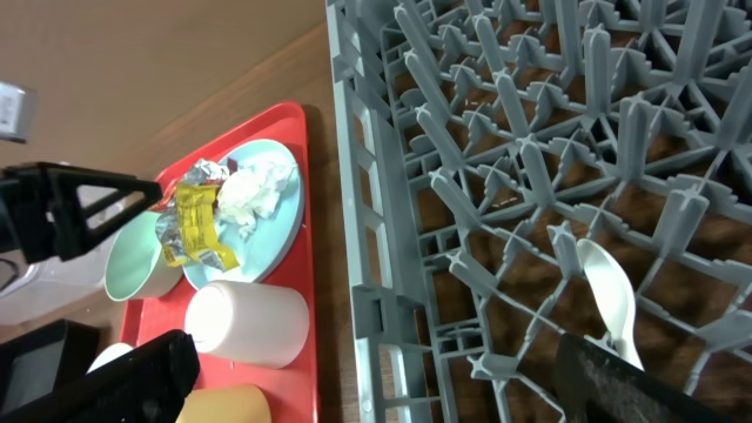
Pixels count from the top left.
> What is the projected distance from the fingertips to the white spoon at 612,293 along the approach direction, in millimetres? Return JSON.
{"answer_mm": 96}
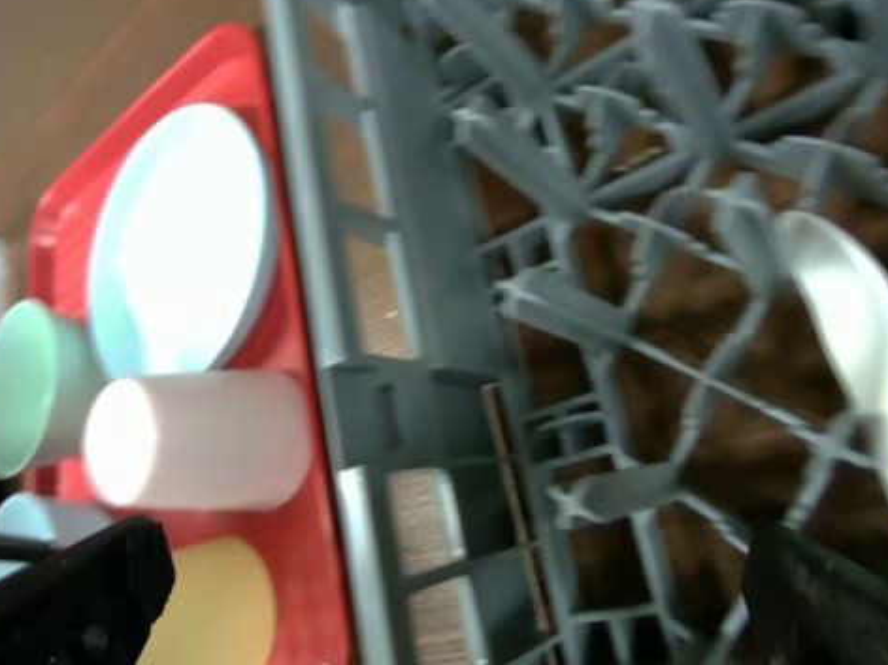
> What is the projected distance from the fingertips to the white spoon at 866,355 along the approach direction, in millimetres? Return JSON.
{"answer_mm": 66}
